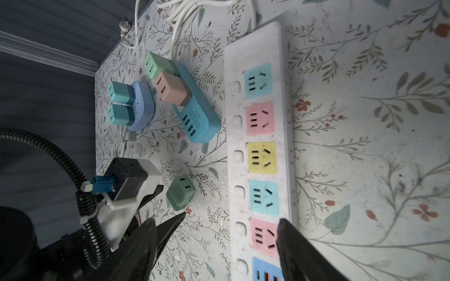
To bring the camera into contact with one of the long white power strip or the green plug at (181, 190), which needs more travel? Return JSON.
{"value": "the green plug"}
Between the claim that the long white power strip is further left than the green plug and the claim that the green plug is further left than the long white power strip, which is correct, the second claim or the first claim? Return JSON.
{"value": "the second claim"}
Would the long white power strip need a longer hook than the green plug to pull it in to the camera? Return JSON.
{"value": "no"}
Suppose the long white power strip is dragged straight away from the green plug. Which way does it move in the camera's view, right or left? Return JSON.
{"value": "right"}
